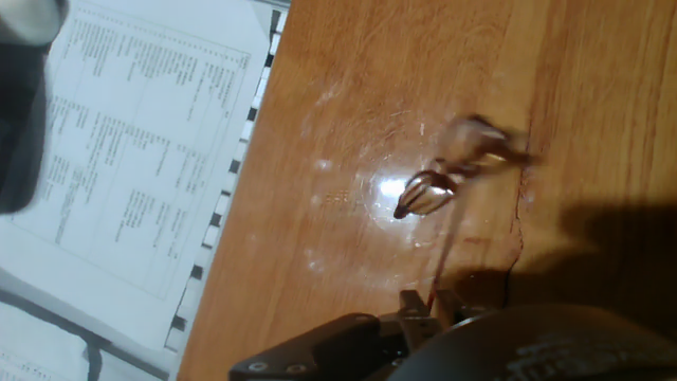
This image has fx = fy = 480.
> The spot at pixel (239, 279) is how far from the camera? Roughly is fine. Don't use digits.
Fifteen inches.
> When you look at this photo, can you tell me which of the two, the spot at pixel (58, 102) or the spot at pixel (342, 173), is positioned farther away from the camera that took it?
The spot at pixel (58, 102).
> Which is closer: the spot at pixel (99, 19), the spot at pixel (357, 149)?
The spot at pixel (357, 149).
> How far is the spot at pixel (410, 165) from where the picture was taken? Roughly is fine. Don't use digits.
Fourteen inches.
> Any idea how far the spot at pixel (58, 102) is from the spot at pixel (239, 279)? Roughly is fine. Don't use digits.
Nine inches.
